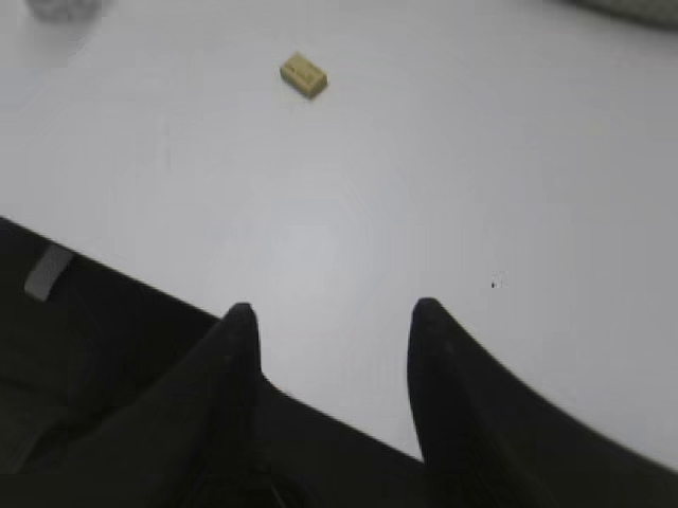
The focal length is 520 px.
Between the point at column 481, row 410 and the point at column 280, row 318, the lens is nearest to the point at column 481, row 410.
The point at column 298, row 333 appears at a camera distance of 32.0 centimetres.
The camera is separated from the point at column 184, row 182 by 36.5 centimetres.
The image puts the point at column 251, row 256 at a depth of 34.2 centimetres.
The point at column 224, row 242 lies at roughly 34.7 centimetres from the camera.
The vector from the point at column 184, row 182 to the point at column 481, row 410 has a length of 32.3 centimetres.
